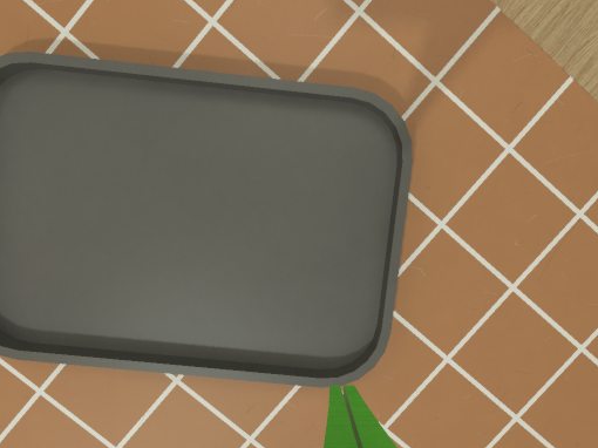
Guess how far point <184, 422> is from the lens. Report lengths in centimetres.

Somewhere near 22.0 centimetres.

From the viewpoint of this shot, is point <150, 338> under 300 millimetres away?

yes

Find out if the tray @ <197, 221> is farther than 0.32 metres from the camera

no

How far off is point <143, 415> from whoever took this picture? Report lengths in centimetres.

Maybe 21.9 centimetres.

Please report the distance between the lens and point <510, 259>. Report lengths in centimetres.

Close to 21.4 centimetres.

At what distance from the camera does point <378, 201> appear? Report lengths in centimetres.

Point <378, 201> sits about 20.7 centimetres away.

